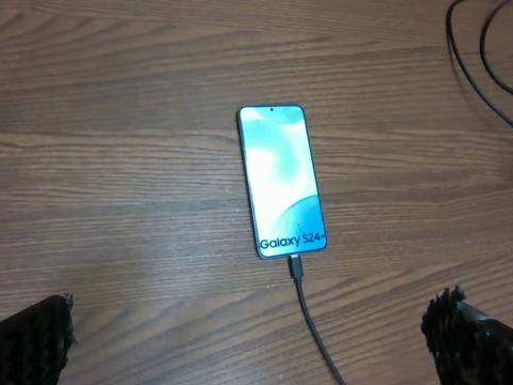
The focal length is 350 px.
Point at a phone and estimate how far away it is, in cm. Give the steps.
Position in the image: (277, 151)
Endpoints: (271, 106), (293, 254)
Size in the image = √((293 − 271)² + (254 − 106)²) = 150 px
Physical size ≈ 15.7 cm
Distance from the camera = focal length × physical size ÷ size in the image = 350 × 15.7 ÷ 150 = 36.6 cm
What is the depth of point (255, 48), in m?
0.392
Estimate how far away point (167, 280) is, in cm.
32.0
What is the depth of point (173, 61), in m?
0.363
